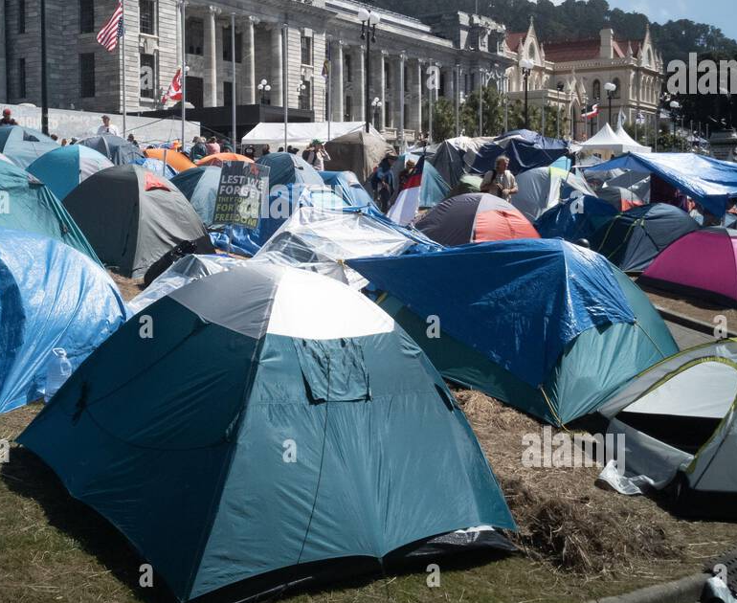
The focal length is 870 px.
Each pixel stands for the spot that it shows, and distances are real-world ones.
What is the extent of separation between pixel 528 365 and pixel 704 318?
22.1 feet

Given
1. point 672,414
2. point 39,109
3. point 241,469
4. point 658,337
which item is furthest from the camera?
point 39,109

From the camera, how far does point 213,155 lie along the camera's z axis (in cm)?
2328

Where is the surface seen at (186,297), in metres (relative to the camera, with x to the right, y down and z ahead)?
(-1.27, -0.03, 5.98)

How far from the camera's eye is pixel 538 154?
84.3 feet

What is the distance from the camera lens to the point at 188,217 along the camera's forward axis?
47.7ft

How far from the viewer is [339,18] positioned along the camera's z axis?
66.6 meters

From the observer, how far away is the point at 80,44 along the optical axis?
50086mm

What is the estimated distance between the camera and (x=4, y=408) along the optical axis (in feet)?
24.1

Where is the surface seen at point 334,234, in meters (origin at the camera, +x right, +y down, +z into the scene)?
(-0.44, -0.86, 11.20)

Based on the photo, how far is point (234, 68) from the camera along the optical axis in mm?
58470

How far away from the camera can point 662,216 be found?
681 inches

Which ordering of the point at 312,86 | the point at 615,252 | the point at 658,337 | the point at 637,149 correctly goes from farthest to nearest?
the point at 312,86 → the point at 637,149 → the point at 615,252 → the point at 658,337

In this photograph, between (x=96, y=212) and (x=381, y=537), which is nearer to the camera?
(x=381, y=537)

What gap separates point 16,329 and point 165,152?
15007 millimetres

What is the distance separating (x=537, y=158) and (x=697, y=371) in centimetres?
1868

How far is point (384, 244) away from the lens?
11.3 m

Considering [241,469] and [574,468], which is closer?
[241,469]

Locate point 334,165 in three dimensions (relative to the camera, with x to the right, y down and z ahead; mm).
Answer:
(-1172, -4663, 29546)

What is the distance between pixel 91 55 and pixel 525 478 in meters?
49.4

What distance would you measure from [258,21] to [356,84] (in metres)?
14.3

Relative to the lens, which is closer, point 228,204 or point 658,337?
point 658,337

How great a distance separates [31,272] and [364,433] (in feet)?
13.2
